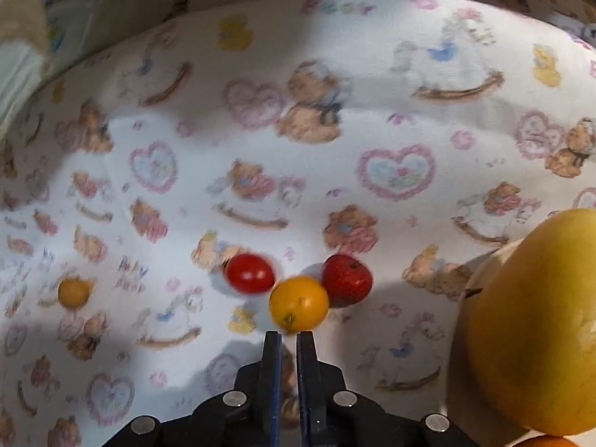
(1) Drawing a vertical line through the small red apple-like fruit at (347, 279), how many of the red tomato at (250, 273) and the small red apple-like fruit at (347, 279) lie strictly to its right in the picture: none or one?
Solution: none
(2) Suppose the red tomato at (250, 273) gets towed away from the small red apple-like fruit at (347, 279). Which side of the red tomato at (250, 273) is at the front, right or left?
Solution: left
